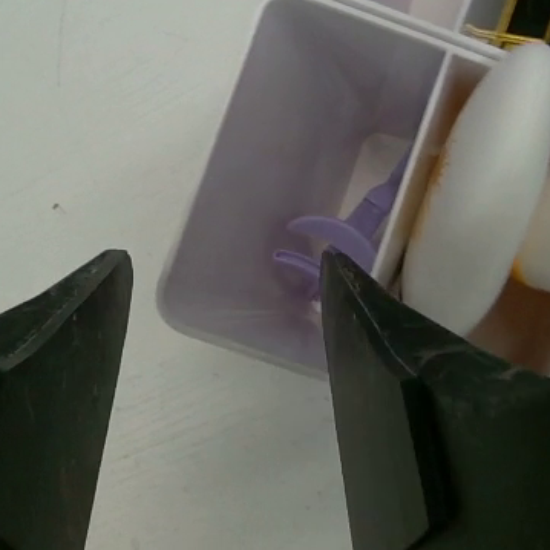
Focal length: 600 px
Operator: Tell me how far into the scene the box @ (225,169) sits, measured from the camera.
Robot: Somewhere near 6.5 inches.
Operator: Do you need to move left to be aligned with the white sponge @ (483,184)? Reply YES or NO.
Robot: NO
